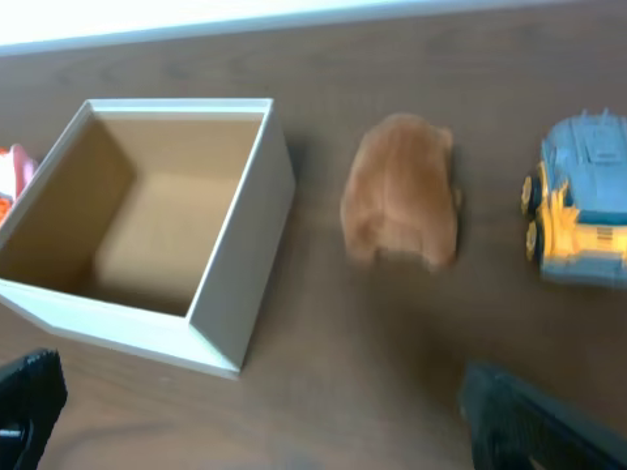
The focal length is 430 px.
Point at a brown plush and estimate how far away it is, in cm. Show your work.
Position in the image: (400, 200)
Endpoints: (398, 252), (402, 114)
Apparent size = sqrt((402 - 398)^2 + (252 - 114)^2) = 138 px
Real size ≈ 9.9 cm
Distance from the camera = focal length * real size / apparent size = 430 * 9.9 / 138 = 30.8 cm
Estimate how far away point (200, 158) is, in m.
0.39
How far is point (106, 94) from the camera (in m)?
0.57
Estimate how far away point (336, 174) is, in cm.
39.7
